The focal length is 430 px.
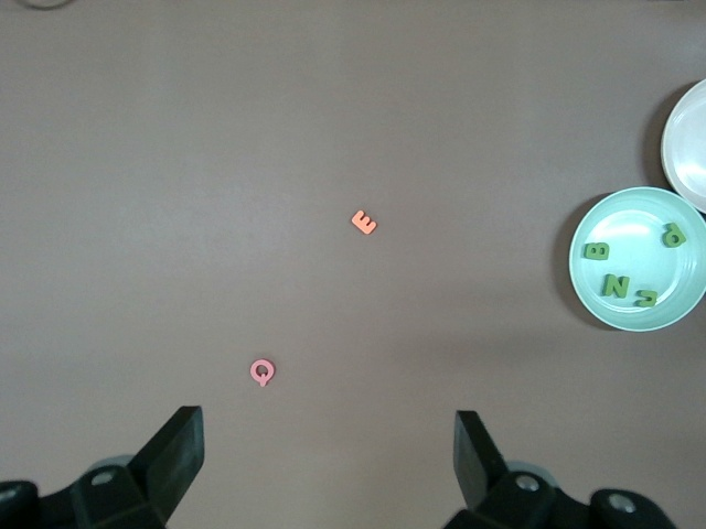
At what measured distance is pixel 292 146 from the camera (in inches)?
23.71

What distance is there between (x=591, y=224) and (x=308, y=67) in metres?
0.452

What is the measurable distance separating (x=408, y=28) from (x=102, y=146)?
0.465 m

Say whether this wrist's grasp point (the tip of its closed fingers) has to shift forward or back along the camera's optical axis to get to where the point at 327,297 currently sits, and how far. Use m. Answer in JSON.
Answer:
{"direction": "forward", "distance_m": 0.448}

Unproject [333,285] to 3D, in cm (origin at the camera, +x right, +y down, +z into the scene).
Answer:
(-3.2, 2.4, 61.1)

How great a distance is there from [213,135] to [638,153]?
601 mm

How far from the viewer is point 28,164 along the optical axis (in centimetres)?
60.6

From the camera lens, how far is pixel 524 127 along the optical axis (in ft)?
1.965

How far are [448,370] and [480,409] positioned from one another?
0.242ft

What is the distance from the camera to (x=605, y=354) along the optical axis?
2.009 ft

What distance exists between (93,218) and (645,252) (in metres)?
0.790

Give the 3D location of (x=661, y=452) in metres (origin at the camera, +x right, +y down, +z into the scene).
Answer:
(0.444, 0.267, 0.618)

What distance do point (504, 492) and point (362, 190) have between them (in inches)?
20.86

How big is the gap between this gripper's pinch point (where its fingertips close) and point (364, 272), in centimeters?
45.0

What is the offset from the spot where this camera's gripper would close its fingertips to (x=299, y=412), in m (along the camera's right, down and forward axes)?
(-0.072, 0.146, 0.456)

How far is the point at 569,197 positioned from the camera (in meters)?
0.603

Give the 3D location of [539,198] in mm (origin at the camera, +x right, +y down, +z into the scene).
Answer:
(260, -100, 603)

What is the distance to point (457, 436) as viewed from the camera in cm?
14.8

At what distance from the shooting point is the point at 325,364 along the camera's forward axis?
0.616 meters

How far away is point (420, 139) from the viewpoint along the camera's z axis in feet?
1.971

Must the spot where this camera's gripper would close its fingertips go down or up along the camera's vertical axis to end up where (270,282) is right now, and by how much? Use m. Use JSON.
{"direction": "up", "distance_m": 0.043}

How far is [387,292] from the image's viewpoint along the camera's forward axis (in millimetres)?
611
